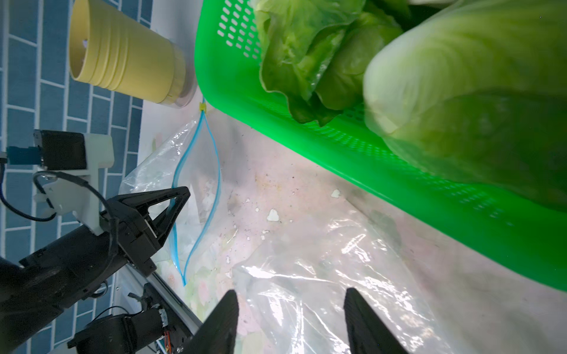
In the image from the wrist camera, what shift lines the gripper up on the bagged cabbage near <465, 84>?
right by 0.084 m, up by 0.085 m
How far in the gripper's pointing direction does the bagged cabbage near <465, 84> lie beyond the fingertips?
0.043 m
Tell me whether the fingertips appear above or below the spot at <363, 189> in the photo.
below
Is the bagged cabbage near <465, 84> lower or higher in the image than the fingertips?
higher
